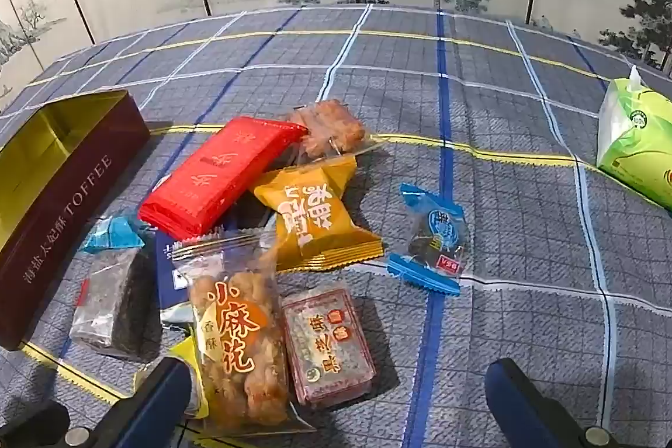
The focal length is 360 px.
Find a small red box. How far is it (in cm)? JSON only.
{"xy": [329, 353], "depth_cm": 14.4}
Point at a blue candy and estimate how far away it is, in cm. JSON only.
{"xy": [431, 242], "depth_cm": 17.9}
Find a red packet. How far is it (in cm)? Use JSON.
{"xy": [221, 177], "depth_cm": 20.0}
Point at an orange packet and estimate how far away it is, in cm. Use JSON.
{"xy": [314, 218], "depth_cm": 18.1}
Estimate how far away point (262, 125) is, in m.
0.225
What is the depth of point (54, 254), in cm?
20.7
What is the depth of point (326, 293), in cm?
16.2
